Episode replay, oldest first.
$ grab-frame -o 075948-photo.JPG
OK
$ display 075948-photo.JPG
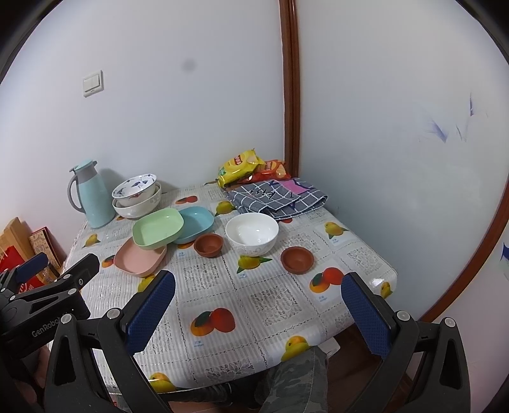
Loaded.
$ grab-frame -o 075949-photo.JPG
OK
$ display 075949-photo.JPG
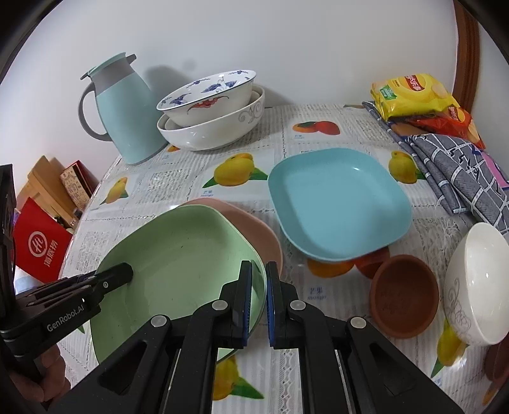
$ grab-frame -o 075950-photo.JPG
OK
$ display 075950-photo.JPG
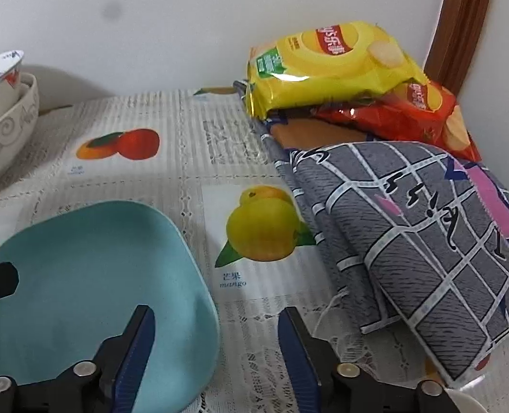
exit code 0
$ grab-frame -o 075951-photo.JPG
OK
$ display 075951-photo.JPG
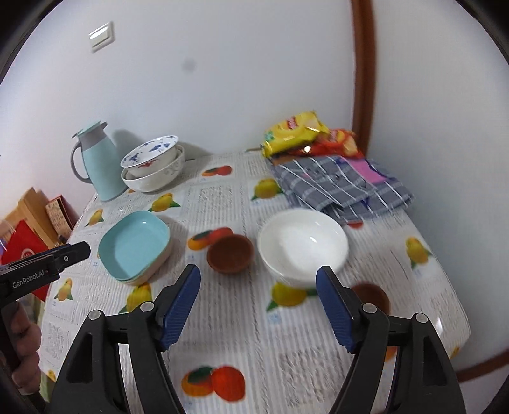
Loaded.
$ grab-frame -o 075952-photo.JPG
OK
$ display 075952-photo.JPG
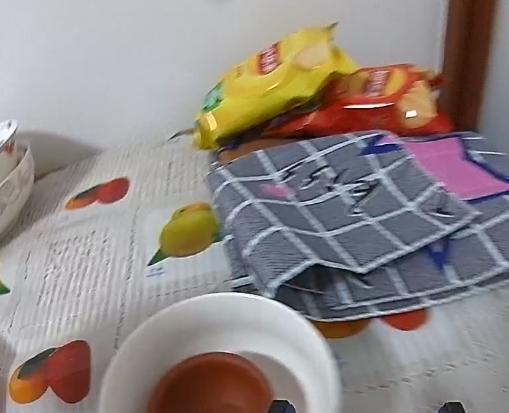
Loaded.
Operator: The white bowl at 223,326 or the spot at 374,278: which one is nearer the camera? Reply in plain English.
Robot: The white bowl at 223,326, it seems.
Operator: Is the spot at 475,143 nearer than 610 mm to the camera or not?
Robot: Yep
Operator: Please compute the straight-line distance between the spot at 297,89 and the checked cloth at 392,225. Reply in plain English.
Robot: Estimated: 185 mm.
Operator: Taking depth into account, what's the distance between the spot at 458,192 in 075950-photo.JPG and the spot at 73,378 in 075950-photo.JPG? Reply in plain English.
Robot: It's about 285 mm.
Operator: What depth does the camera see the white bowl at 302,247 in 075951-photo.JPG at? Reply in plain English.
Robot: The camera is 290 mm from the white bowl at 302,247 in 075951-photo.JPG.
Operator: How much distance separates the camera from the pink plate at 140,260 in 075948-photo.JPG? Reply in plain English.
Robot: Maybe 424 mm.
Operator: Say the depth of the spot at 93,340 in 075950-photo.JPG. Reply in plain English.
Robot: Depth: 134 mm.
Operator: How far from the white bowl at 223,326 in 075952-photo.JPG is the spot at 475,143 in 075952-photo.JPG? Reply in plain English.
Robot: The distance is about 294 mm.
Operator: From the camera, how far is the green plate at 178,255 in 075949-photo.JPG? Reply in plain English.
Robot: Roughly 160 mm.
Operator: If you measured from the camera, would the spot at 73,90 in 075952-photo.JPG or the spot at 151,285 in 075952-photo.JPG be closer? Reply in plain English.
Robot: Looks like the spot at 151,285 in 075952-photo.JPG.
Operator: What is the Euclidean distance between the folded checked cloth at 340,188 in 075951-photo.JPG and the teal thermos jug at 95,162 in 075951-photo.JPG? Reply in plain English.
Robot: Somewhere around 636 mm.
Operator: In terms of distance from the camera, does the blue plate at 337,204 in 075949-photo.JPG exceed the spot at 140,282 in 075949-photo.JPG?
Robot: Yep
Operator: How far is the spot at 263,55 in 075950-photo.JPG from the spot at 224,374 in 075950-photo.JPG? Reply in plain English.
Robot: Around 283 mm, point to point.
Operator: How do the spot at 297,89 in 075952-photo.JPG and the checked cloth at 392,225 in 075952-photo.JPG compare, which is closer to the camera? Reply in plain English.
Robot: The checked cloth at 392,225 in 075952-photo.JPG is closer to the camera.
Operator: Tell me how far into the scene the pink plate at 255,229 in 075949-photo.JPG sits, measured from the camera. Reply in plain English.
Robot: It's 170 mm away.
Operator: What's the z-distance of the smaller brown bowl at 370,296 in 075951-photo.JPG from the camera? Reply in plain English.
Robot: It's 214 mm away.
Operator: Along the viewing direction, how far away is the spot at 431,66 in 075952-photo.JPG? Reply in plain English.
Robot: Its depth is about 569 mm.
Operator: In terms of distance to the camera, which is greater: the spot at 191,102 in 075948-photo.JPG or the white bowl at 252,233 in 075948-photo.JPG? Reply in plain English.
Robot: The spot at 191,102 in 075948-photo.JPG is more distant.
